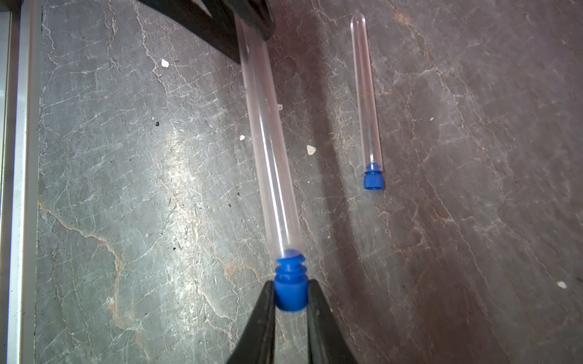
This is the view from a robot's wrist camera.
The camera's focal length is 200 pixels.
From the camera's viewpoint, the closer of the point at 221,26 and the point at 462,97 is the point at 221,26.
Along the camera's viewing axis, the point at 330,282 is 16.9 centimetres out.
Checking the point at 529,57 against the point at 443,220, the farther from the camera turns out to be the point at 529,57.
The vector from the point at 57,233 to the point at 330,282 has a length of 22.6 centimetres.
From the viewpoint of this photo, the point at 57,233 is 16.6 centimetres away.
